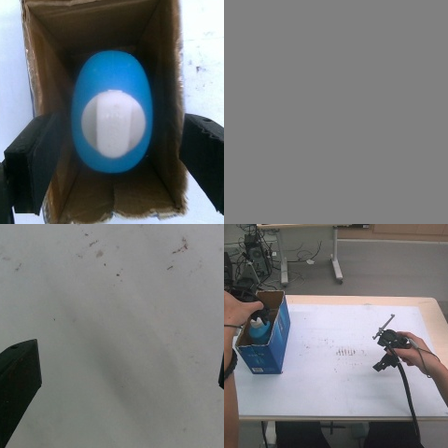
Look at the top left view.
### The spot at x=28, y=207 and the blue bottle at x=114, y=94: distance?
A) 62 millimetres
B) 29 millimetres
A

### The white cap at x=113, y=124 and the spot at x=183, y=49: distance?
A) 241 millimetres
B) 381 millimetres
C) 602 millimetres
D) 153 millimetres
A

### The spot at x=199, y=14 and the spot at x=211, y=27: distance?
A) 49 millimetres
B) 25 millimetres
B

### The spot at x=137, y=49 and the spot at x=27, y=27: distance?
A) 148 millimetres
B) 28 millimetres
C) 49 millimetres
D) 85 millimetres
A

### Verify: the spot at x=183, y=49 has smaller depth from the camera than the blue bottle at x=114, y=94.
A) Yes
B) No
B

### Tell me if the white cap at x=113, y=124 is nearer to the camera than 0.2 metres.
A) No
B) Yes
B

